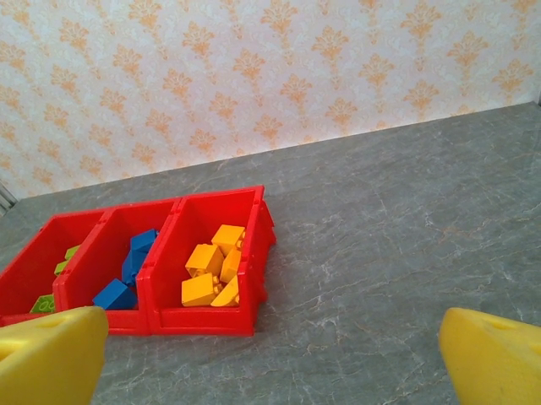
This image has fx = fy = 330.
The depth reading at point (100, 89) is 64 centimeters.
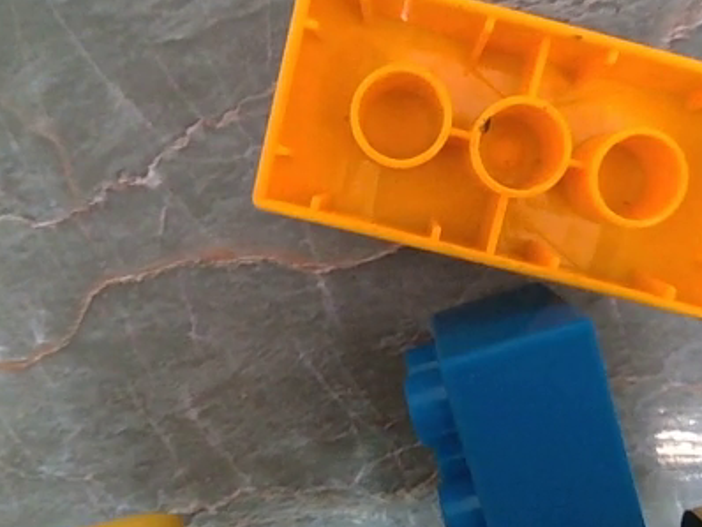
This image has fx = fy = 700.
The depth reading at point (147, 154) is 11 centimeters.
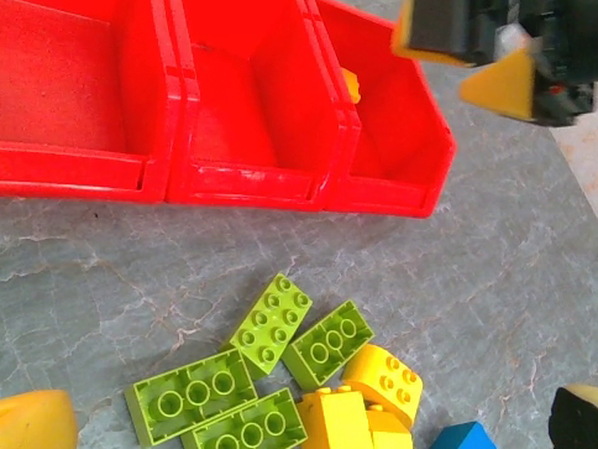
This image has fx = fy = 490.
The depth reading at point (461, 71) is 68 centimeters.
